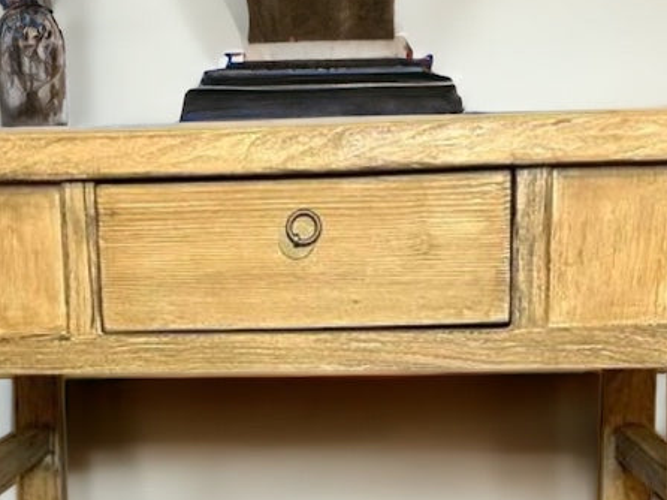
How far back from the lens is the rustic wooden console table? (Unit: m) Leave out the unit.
2.00
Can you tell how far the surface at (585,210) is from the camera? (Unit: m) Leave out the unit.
1.97
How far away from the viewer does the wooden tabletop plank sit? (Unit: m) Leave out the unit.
1.96
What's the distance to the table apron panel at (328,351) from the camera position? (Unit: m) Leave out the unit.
2.01
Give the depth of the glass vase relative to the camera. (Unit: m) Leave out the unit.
2.32
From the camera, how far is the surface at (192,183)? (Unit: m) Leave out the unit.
1.98
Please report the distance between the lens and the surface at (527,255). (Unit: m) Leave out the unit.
1.97
